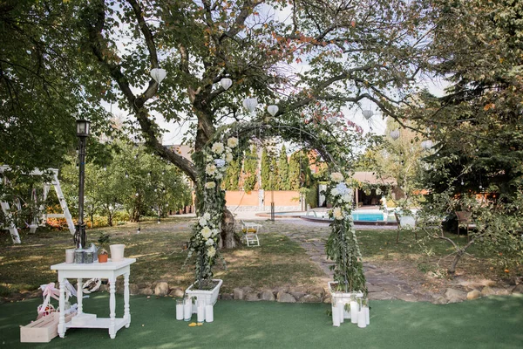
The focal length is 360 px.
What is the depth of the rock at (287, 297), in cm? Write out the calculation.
Endpoints: (276, 298), (296, 299)
Real size ≈ 28.0 cm
Size in the image = sqrt((296 - 276)^2 + (299 - 298)^2) = 20 px
Depth = focal length * real size / size in the image = 360 * 28.0 / 20 = 504.0 cm
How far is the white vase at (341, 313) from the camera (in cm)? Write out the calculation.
Endpoints: (340, 301), (341, 323)
Real size ≈ 26.6 cm
Size in the image = sqrt((341 - 340)^2 + (323 - 301)^2) = 22 px
Depth = focal length * real size / size in the image = 360 * 26.6 / 22 = 435.3 cm
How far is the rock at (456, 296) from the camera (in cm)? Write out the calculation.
Endpoints: (444, 295), (466, 295)
Real size ≈ 30.3 cm
Size in the image = 466 - 444 = 22 px
Depth = focal length * real size / size in the image = 360 * 30.3 / 22 = 495.8 cm
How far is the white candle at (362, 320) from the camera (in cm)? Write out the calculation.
Endpoints: (361, 310), (361, 328)
Real size ≈ 20.7 cm
Size in the image = 328 - 310 = 18 px
Depth = focal length * real size / size in the image = 360 * 20.7 / 18 = 414.0 cm
